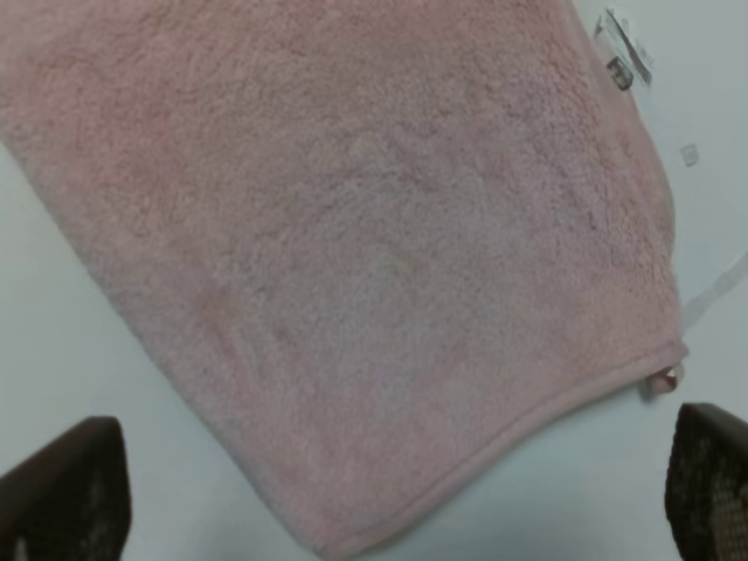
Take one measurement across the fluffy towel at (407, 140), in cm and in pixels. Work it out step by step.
Physical size ≈ 16.4 cm
Edge pixels: (121, 314), (583, 34)
Size in pixels = √((583 - 121)² + (314 - 34)²) = 540 px
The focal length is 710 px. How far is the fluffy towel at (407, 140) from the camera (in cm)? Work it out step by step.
Depth = focal length × physical size / size in pixels = 710 × 16.4 / 540 = 21.6 cm
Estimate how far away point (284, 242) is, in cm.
21.0
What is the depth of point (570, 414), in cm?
27.2
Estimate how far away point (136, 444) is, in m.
0.241
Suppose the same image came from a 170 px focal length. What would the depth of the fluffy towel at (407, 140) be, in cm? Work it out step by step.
Depth = focal length × physical size / size in pixels = 170 × 16.4 / 540 = 5.2 cm
